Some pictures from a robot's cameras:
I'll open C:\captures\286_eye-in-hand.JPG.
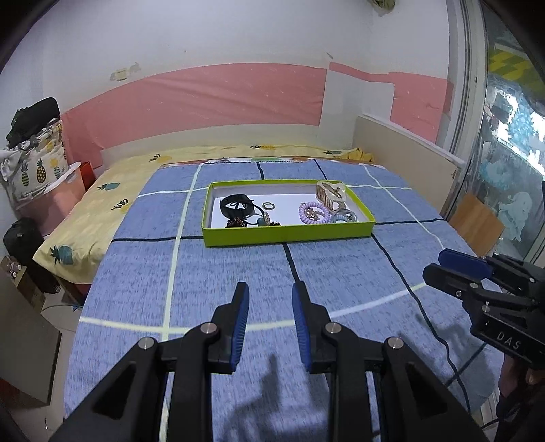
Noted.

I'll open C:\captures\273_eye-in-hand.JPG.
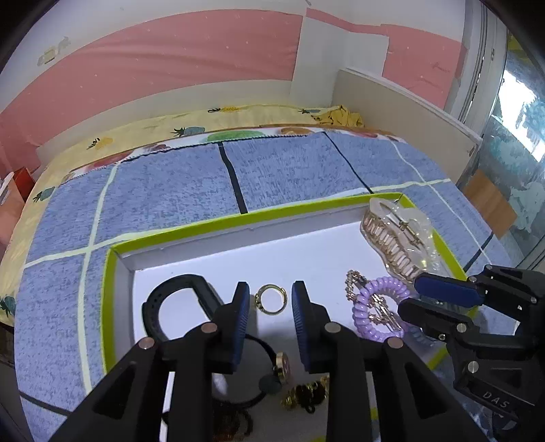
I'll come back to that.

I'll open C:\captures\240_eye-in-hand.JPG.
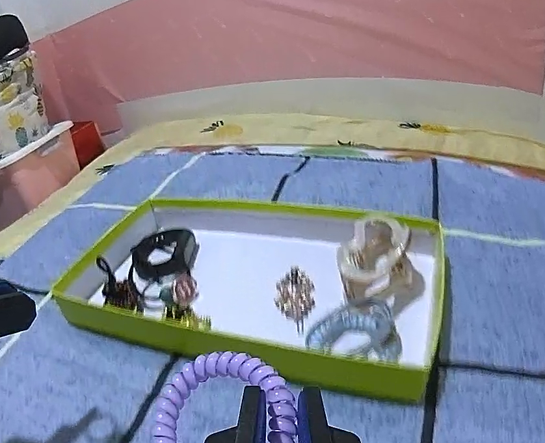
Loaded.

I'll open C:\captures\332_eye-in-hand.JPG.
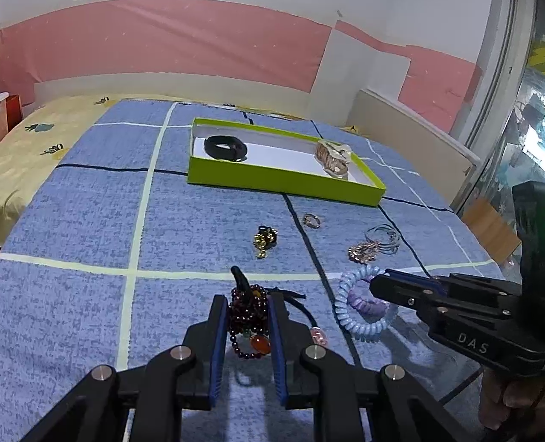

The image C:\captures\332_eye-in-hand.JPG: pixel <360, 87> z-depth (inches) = 59
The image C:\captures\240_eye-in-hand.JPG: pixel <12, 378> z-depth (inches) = 10
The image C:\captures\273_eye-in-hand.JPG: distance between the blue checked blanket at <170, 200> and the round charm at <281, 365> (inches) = 7
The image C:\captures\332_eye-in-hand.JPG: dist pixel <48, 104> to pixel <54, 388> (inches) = 66
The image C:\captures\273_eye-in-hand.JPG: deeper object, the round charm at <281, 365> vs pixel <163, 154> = pixel <163, 154>
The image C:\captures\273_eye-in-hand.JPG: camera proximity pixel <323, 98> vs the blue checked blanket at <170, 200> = blue checked blanket at <170, 200>
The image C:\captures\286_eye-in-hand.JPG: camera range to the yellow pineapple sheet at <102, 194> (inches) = 36
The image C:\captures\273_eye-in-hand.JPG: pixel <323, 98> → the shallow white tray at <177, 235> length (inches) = 56
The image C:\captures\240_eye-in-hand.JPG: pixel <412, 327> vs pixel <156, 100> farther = pixel <156, 100>
